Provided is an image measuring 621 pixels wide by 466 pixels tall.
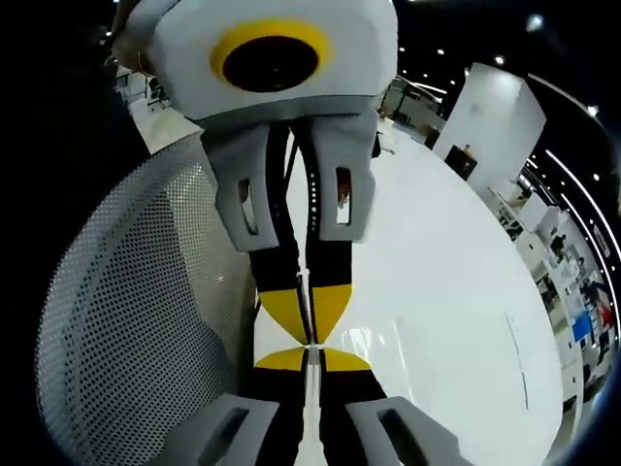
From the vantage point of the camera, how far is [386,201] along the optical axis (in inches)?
18.41

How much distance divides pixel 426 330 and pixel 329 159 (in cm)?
29.0

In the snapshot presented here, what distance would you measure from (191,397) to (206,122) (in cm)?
19.4

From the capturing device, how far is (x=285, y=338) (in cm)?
20.9

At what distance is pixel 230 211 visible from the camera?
0.10 m

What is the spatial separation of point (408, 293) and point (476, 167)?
2.55 meters

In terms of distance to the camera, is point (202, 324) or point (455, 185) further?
point (455, 185)

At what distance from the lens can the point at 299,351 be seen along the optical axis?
0.346ft

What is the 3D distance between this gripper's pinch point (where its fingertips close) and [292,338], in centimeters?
9.9

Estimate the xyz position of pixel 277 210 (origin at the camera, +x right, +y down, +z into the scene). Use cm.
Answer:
(-1.7, -2.0, 10.5)

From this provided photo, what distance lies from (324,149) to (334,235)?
0.04 m

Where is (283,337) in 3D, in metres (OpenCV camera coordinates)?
(-0.030, 0.097, 0.209)

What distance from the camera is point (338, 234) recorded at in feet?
0.33

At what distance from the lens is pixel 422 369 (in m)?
0.21

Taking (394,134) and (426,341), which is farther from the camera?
(394,134)

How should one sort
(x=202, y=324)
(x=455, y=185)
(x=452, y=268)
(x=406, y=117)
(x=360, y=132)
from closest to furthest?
1. (x=360, y=132)
2. (x=202, y=324)
3. (x=452, y=268)
4. (x=455, y=185)
5. (x=406, y=117)

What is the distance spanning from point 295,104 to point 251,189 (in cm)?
4.6

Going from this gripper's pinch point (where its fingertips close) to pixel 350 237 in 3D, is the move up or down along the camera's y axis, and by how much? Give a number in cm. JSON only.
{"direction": "up", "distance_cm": 6.1}

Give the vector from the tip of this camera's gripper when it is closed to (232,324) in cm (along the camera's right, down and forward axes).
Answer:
(-9.9, 2.9, 7.8)

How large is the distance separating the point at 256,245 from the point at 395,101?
6.37m

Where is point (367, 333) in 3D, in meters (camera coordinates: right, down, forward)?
(0.070, 0.106, 0.236)

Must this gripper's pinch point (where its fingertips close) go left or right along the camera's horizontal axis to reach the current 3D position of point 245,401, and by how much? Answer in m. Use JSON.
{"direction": "left", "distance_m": 0.035}

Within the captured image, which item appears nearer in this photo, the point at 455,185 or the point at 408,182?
the point at 408,182

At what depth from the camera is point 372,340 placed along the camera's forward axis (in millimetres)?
231

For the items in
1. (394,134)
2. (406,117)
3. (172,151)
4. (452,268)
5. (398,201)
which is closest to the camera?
(172,151)

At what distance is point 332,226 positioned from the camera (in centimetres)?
9.9

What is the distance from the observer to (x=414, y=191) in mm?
574
